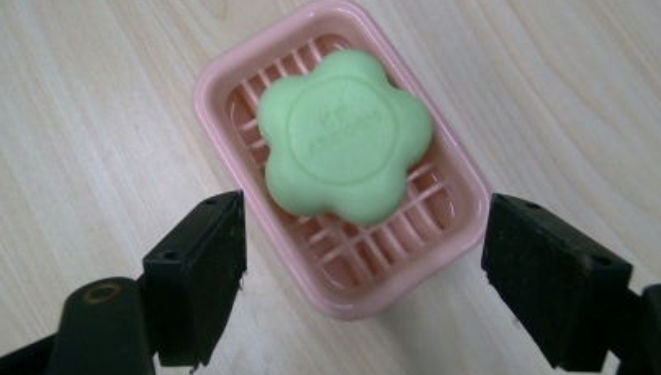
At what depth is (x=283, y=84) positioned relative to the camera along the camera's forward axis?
5.03 inches

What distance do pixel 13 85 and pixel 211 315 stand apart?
19.4 centimetres

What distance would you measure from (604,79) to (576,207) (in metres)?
0.066

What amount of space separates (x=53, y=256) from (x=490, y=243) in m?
0.196

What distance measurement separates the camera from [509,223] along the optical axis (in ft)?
0.283

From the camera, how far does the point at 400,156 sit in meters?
0.124

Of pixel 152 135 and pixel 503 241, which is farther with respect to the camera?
pixel 152 135

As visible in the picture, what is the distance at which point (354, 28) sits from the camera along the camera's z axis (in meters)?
0.152

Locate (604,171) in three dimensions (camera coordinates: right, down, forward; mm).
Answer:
(133, -8, 172)

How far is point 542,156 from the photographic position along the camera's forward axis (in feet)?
0.570

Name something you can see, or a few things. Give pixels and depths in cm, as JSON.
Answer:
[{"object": "pink slatted soap dish", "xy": [452, 167], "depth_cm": 14.7}, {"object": "green flower-shaped soap", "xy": [346, 135], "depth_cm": 12.3}]

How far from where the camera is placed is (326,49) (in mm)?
165

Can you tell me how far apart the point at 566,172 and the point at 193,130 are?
185mm

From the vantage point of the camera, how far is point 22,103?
182 millimetres

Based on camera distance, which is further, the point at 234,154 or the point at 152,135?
the point at 152,135

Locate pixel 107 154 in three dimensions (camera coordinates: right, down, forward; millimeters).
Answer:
(-113, -16, 178)

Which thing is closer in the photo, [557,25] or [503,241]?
[503,241]

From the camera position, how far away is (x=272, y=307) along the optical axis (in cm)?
16.9
